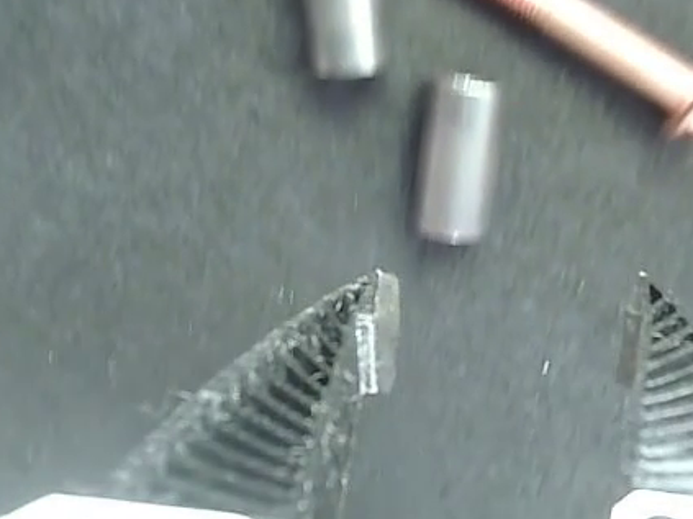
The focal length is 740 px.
From which side should air be blown at the loose bolt at pixel (x=588, y=25) to move it toward the photo's middle, left or right?
Answer:
right
Compared with the right side of the image, does the left side show less or more of the loose bolt at pixel (x=588, y=25)?
Answer:
less
